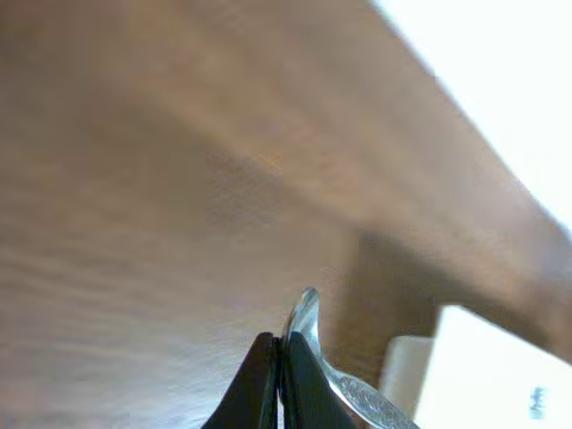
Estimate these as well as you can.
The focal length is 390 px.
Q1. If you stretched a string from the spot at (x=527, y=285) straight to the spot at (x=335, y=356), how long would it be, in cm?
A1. About 32.4 cm.

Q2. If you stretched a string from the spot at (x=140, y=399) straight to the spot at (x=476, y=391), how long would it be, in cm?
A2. About 23.1 cm.

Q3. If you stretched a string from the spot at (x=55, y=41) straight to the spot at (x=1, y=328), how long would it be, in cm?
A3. About 10.8 cm.

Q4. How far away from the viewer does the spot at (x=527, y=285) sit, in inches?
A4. About 17.8 in.

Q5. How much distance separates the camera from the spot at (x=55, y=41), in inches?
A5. About 5.7 in.

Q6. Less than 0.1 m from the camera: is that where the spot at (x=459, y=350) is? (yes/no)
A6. No.

